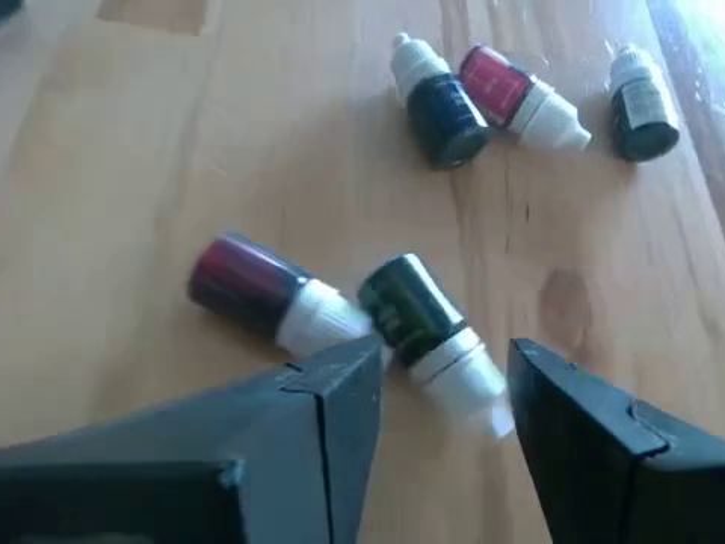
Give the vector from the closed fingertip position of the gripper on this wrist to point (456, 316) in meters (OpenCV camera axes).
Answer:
(0.002, -0.009, 0.004)

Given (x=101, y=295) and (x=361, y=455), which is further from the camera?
(x=101, y=295)

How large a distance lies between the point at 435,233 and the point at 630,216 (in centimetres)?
6.8

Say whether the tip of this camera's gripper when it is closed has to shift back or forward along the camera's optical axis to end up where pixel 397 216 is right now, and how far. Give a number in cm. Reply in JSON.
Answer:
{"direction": "forward", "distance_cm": 3.5}

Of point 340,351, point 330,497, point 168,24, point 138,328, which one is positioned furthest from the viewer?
point 168,24

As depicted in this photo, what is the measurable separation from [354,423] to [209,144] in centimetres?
10.1

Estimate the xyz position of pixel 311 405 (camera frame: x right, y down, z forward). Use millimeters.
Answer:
(-6, 17, 64)

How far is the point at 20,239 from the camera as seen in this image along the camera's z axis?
4.94 inches

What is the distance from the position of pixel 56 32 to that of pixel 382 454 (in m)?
0.156

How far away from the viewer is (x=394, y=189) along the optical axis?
14.7cm

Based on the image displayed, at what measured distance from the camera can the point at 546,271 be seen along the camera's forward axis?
141mm

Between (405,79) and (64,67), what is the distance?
0.331 ft

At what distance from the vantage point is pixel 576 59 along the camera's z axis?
186 millimetres

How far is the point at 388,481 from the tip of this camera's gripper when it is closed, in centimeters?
3.2

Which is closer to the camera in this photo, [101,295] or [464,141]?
[101,295]

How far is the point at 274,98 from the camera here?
15.6 centimetres

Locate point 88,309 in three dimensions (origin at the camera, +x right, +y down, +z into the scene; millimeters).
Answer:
(-64, 9, 120)

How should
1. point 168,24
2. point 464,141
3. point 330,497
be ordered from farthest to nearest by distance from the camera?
point 168,24, point 464,141, point 330,497

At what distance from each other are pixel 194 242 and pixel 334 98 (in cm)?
6.6

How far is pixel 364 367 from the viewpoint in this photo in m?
0.087

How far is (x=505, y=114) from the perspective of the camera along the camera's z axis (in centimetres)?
15.4

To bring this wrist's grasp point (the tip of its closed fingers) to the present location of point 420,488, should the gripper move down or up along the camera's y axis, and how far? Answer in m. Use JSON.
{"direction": "down", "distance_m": 0.030}

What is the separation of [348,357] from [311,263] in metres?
0.049

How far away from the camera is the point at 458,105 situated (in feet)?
0.471

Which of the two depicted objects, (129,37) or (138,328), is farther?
(129,37)

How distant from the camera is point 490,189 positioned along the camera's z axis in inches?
5.96

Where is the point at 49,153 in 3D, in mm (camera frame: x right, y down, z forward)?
(-83, -32, 137)
